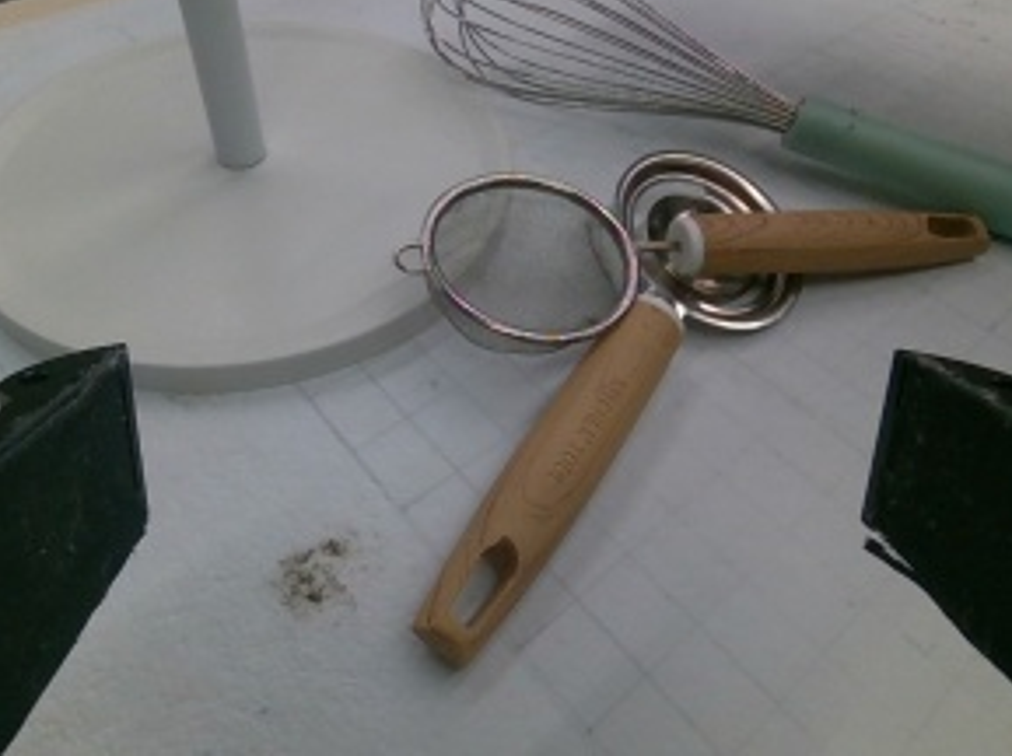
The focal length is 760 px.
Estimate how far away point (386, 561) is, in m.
0.198
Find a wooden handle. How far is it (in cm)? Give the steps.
Position in the image: (555, 470)
Edge pixels: (512, 455), (583, 501)
Span in pixels = √((583 - 512)² + (501 - 455)²) = 85 px
Real span ≈ 2.1 cm
Depth = focal length × real span / span in pixels = 760 × 2.1 / 85 = 18.8 cm
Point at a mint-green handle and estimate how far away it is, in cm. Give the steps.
Position in the image: (936, 176)
Edge pixels: (957, 211), (976, 155)
Span in pixels = √((976 - 957)² + (211 - 155)²) = 59 px
Real span ≈ 2.3 cm
Depth = focal length × real span / span in pixels = 760 × 2.3 / 59 = 29.6 cm
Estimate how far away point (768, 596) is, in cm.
19.3
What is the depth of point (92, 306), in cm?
24.0
